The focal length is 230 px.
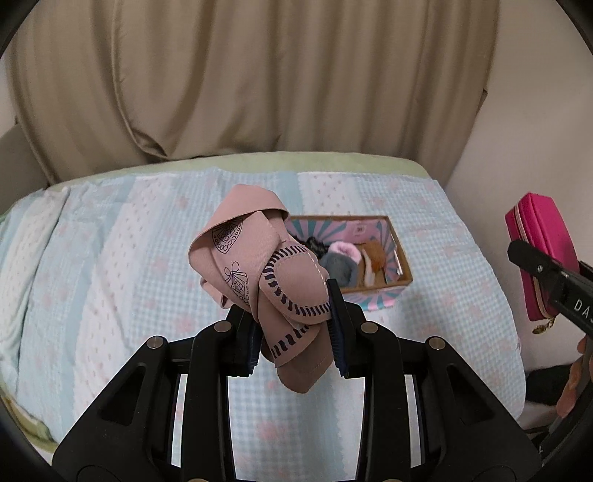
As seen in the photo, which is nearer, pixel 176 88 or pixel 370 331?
pixel 370 331

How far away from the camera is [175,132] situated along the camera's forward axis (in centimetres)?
67.4

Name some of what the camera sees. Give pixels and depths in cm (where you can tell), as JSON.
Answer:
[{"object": "bed", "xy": [111, 278], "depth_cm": 42.5}, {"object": "beige curtain", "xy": [259, 82], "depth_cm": 62.9}, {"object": "scarf", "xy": [259, 271]}]

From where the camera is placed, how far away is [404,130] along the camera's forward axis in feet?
2.778

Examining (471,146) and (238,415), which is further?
(471,146)

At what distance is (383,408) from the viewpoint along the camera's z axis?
41 millimetres

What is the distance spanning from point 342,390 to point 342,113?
84.6cm

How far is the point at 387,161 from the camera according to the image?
83.4 cm

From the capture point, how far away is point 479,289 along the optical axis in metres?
0.469

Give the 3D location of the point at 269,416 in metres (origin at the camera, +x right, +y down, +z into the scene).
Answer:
(-0.050, 0.333, 0.299)

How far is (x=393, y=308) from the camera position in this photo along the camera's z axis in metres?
0.452

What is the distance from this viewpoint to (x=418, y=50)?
56.4 centimetres

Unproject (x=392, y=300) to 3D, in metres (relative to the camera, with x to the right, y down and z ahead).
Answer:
(0.205, 0.156, 0.445)

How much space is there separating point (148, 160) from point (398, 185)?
0.944m

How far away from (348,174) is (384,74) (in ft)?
1.380

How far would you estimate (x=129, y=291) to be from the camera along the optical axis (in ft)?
1.366

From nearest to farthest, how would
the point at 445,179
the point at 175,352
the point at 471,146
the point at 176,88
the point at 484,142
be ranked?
the point at 175,352, the point at 176,88, the point at 484,142, the point at 471,146, the point at 445,179

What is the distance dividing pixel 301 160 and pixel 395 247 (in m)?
0.475
